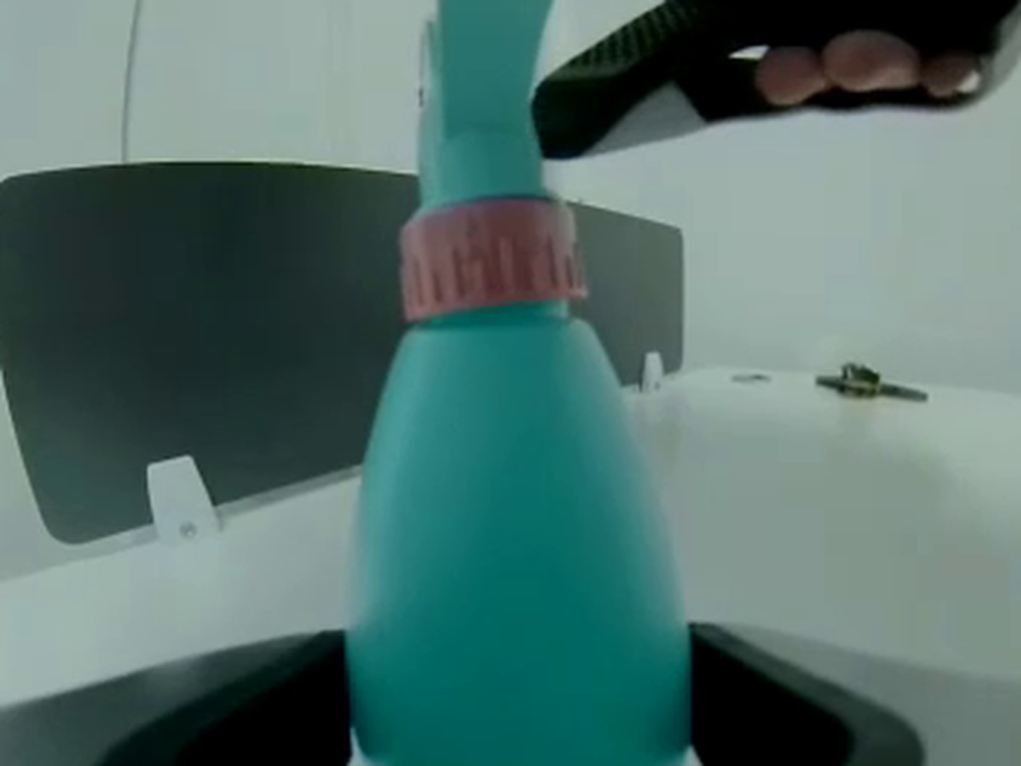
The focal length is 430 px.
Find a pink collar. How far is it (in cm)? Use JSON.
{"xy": [490, 258], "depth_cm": 7.0}
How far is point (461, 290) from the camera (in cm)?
7.1
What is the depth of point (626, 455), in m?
0.079
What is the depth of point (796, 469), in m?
0.312
